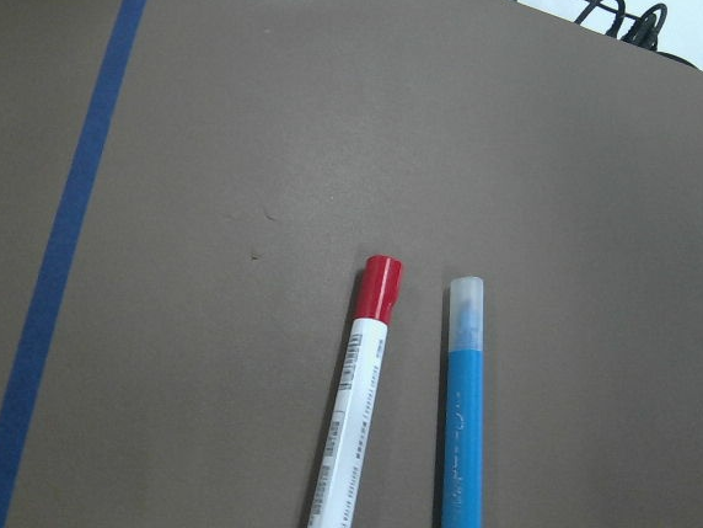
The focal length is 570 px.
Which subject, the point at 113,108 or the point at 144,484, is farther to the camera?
the point at 113,108

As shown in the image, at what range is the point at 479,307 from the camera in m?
0.261

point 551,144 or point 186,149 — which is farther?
point 551,144

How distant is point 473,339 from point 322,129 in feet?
0.409

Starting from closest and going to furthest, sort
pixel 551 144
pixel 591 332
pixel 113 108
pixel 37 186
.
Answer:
pixel 37 186, pixel 113 108, pixel 591 332, pixel 551 144

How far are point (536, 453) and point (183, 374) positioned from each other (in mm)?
157

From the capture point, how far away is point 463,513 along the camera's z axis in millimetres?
219

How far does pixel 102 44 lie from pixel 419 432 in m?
0.222

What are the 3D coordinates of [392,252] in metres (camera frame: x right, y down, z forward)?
(0.019, -0.005, 0.270)

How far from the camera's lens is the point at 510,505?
0.791 ft

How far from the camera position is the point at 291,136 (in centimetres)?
27.6

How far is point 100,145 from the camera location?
24.0 cm

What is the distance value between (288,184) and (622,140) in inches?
8.79

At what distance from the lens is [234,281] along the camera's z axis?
0.237 metres

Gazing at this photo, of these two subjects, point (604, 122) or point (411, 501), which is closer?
point (411, 501)

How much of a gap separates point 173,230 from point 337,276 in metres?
0.073

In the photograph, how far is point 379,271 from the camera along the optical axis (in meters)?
0.247

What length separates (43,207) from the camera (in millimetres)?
222

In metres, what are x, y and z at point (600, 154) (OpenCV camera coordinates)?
(0.150, -0.066, 0.348)

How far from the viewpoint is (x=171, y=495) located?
0.650ft

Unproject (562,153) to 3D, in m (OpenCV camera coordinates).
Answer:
(0.123, -0.065, 0.336)

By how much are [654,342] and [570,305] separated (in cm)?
5.3

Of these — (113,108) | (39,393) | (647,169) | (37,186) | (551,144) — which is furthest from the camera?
(647,169)
